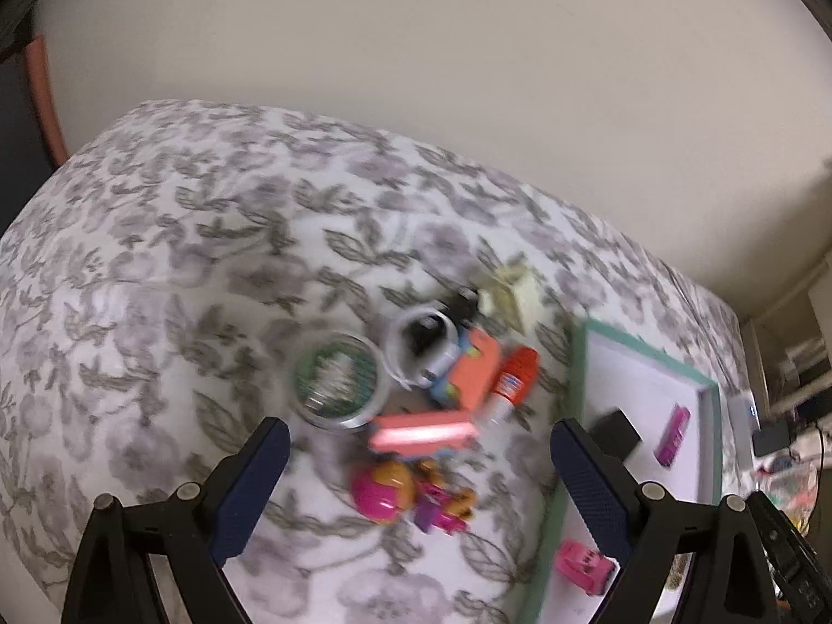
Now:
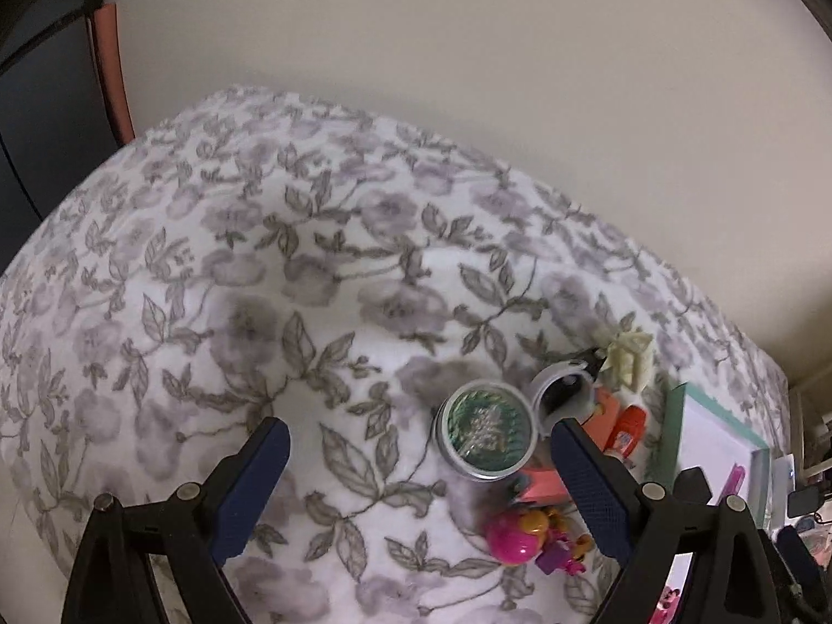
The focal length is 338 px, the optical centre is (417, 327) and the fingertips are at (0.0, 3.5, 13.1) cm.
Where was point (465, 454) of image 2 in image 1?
[313, 406]
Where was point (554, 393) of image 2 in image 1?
[411, 338]
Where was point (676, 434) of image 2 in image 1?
[582, 373]
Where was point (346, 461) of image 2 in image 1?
[216, 422]
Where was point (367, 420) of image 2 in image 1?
[233, 383]
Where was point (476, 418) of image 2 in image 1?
[323, 369]
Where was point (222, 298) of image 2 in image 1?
[121, 293]
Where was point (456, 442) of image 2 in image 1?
[304, 395]
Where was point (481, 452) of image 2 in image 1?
[332, 403]
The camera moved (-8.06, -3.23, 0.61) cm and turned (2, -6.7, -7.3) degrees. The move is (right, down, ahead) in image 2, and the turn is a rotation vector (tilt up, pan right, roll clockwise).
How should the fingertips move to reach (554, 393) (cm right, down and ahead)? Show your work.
Match in image 1: (411, 338)
Lens distortion: too large to triangulate
Depth by eye ≈ 24.6 cm
Right of the camera ≈ 10.7 cm
Down from the camera ≈ 5.2 cm
From the fingertips = (right, down, depth) - fingertips = (10.7, 5.2, 24.6) - (0.0, 3.5, 13.1) = (10.7, 1.7, 11.5) cm
Would the fingertips close on that exact spot? no
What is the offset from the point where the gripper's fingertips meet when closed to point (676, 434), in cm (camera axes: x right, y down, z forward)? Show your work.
Match in image 1: (582, 373)
Lens distortion: too large to triangulate
Depth by eye ≈ 23.3 cm
Right of the camera ≈ 24.0 cm
Down from the camera ≈ 9.9 cm
From the fingertips = (right, down, depth) - fingertips = (24.0, 9.9, 23.3) - (0.0, 3.5, 13.1) = (24.0, 6.4, 10.2) cm
Would the fingertips close on that exact spot? no
